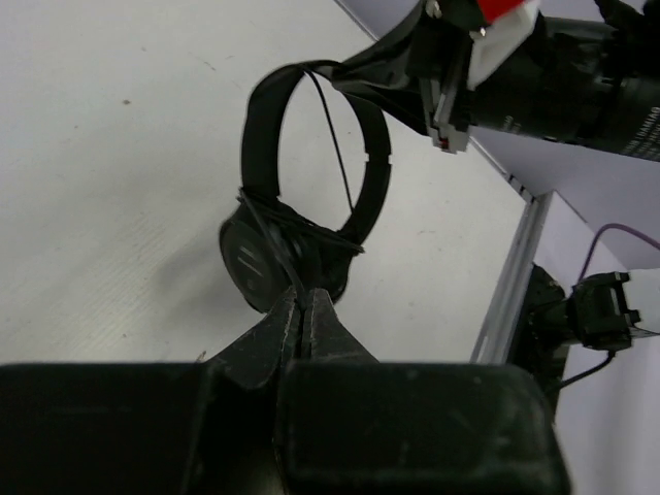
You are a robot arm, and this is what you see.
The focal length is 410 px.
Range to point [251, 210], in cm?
23.9
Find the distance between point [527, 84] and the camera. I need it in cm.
18.8
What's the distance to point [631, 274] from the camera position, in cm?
45.8
